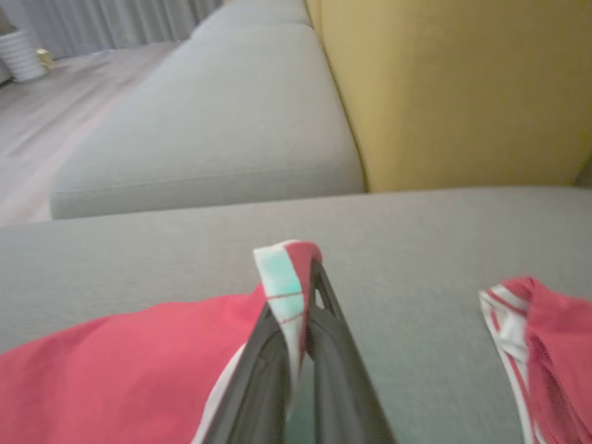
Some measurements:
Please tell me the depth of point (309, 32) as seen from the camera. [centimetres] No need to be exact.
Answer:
That's 116 cm.
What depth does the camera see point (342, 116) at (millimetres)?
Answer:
Point (342, 116) sits about 624 mm away.
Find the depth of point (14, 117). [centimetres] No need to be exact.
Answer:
That's 196 cm.
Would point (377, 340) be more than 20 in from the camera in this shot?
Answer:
nope
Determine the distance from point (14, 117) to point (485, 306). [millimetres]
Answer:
My estimate is 2726 mm.
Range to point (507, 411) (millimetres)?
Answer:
I'd estimate 165 mm.
